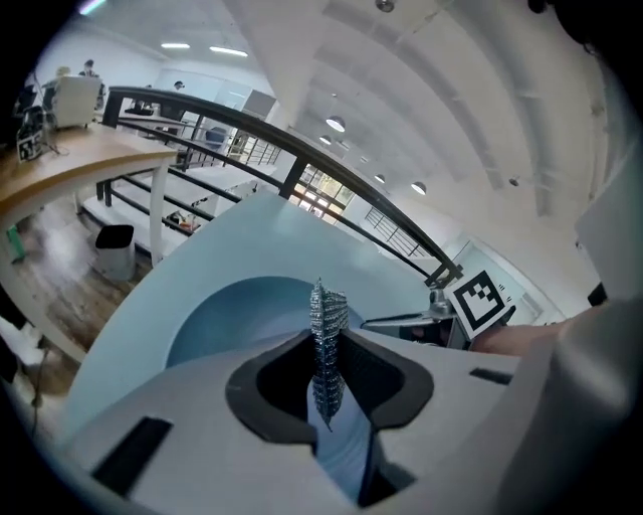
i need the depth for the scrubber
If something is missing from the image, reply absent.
It's roughly 100 mm from the lens.
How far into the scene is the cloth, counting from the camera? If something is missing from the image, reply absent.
absent
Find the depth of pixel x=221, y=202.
It's about 2937 mm away.
